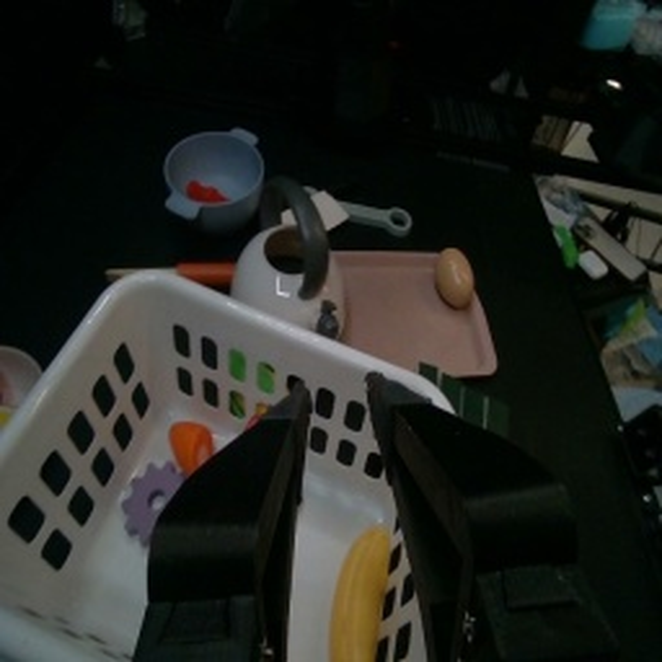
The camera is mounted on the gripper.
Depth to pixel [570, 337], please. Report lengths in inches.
The depth is 20.7 in.

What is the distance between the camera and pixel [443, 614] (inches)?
I'd estimate 3.9 in.

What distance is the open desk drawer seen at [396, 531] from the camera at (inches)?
I can't tell, because I don't see any open desk drawer.

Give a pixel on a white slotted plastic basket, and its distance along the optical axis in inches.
[156, 427], 14.8 in

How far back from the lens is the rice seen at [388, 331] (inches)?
The camera can't see the rice from here.

